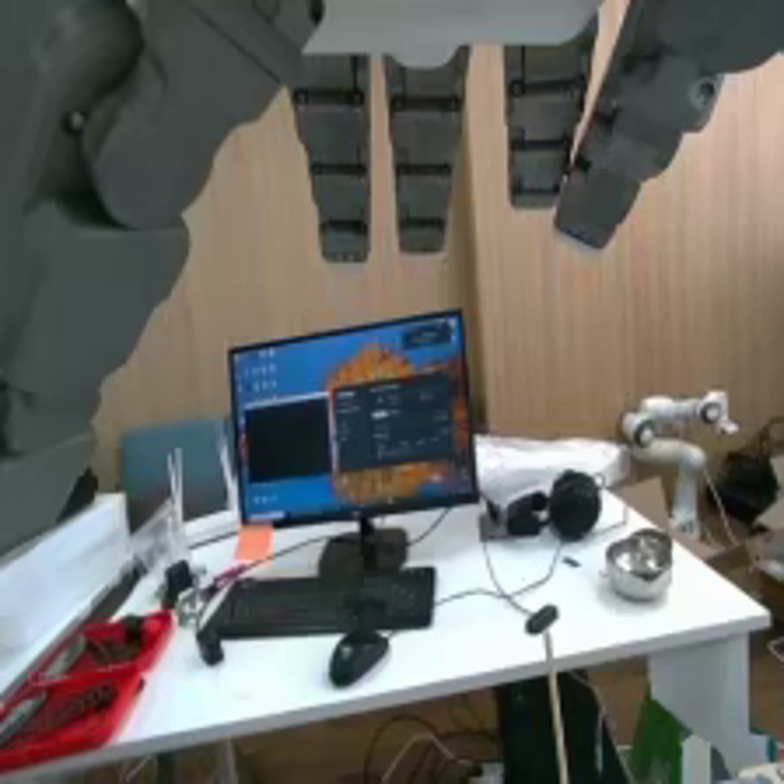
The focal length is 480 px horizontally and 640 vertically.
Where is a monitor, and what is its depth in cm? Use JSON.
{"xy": [372, 421], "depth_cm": 107.6}
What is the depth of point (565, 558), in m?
0.968
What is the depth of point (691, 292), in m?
2.665
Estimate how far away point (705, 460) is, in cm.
242.6
